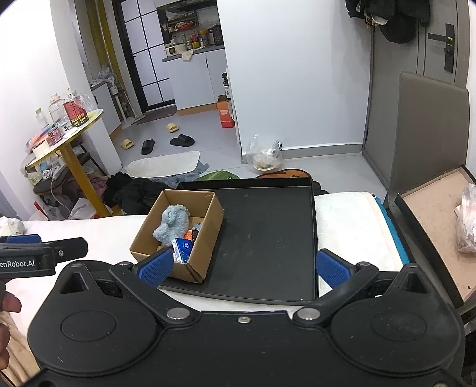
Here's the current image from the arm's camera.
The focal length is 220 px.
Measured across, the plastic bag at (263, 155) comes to 24 centimetres.
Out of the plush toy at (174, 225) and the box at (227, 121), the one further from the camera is the box.
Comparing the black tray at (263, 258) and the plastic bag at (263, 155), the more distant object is the plastic bag.
